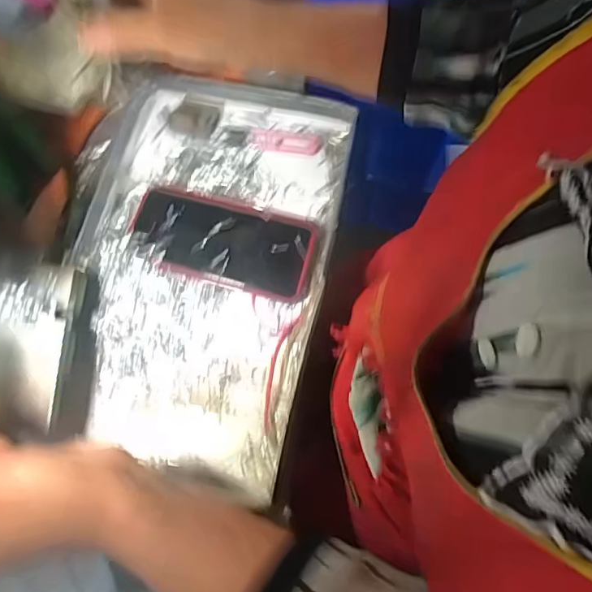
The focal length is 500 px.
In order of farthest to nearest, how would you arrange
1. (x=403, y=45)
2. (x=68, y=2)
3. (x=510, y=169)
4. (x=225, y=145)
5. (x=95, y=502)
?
(x=225, y=145) → (x=403, y=45) → (x=68, y=2) → (x=95, y=502) → (x=510, y=169)

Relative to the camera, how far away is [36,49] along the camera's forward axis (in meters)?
0.347

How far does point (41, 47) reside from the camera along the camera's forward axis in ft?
1.126

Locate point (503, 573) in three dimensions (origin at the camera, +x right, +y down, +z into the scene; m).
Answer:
(0.076, 0.102, 0.188)

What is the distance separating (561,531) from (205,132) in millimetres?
432

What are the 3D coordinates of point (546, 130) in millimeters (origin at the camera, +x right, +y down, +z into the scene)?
(107, -71, 208)

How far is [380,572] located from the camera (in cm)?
30.2

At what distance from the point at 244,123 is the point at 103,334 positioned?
0.790ft

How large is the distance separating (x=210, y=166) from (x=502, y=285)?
0.338m

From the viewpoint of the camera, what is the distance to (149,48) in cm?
30.7

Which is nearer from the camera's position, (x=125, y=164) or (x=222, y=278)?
(x=222, y=278)

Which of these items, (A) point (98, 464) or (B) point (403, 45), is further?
(B) point (403, 45)

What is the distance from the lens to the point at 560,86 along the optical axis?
203mm

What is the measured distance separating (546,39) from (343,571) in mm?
323

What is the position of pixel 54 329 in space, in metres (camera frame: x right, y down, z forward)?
(-0.178, 0.024, 0.370)

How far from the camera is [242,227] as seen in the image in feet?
1.435

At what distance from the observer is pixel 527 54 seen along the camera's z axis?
11.60 inches

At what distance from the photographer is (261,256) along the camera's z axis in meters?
0.431

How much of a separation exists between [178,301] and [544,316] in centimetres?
31.3

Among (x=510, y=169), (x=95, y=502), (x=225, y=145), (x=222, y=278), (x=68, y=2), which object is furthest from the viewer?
(x=225, y=145)

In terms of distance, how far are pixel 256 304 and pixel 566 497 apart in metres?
0.314

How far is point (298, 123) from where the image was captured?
0.484 metres

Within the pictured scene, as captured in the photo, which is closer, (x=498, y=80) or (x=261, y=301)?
(x=498, y=80)
